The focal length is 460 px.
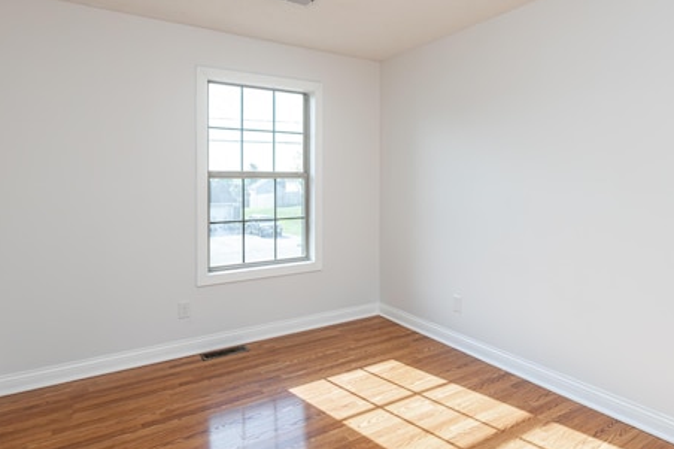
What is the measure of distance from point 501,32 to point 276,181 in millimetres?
2191

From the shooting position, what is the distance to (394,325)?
4229mm

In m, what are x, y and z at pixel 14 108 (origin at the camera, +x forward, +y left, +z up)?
(3.05, 2.00, 0.73)

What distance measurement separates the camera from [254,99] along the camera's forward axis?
155 inches

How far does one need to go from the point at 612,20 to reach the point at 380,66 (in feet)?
7.59

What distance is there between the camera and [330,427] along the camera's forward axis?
257 centimetres

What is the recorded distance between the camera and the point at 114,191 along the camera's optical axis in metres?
3.38

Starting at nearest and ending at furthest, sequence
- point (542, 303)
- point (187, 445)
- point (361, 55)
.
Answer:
point (187, 445) < point (542, 303) < point (361, 55)

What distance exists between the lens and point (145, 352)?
3541 mm

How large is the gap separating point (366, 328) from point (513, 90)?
2.37 m

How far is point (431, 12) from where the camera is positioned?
3.08 meters

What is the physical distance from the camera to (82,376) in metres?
3.34

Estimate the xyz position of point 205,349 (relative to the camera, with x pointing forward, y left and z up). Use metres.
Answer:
(3.74, 1.00, -0.96)

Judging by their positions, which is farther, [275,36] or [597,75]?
[275,36]

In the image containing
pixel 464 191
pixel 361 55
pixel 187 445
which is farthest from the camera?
pixel 361 55

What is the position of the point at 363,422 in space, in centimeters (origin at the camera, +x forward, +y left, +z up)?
(261, -15, -109)

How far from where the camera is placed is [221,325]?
3838 mm

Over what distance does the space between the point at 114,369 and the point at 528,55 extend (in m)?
3.56

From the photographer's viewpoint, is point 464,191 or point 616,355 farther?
point 464,191

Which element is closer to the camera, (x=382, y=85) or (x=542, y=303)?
(x=542, y=303)

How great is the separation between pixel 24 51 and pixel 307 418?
112 inches

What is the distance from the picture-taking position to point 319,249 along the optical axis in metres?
4.23

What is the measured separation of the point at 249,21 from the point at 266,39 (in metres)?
0.43
